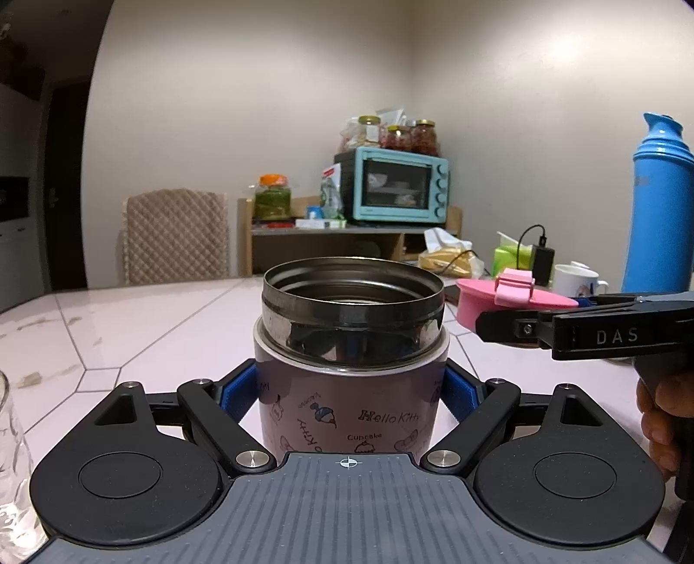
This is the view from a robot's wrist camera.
### 0.43 m — is the spot at <511, 214> closer than that to the camera?
No.

### Where along the depth axis is the cap near <486, 304>, counting from the camera?
Approximately 0.175 m.

### Distance of the white tiled table near <130, 330> from the lens?
Approximately 0.341 m.

